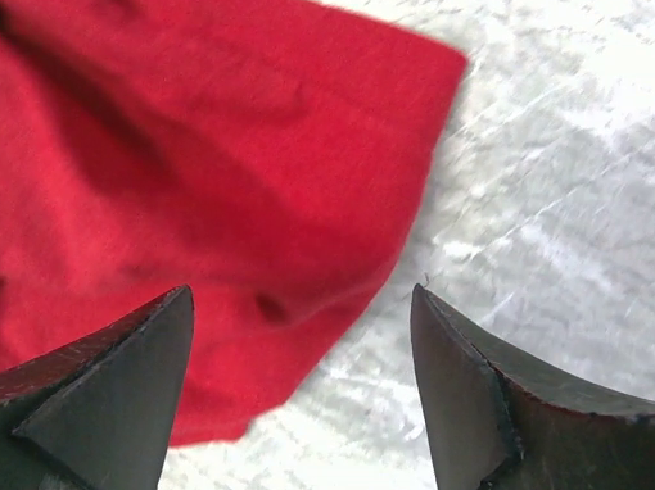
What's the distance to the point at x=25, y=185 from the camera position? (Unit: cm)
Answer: Approx. 15.7cm.
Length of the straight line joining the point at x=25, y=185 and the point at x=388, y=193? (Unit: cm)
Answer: Approx. 11.7cm.
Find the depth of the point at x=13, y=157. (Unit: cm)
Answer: Approx. 15.7cm.
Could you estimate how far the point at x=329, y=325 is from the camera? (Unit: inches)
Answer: Approx. 7.8in.
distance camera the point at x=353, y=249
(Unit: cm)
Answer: Approx. 17.3cm.
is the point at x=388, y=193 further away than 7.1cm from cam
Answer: Yep.
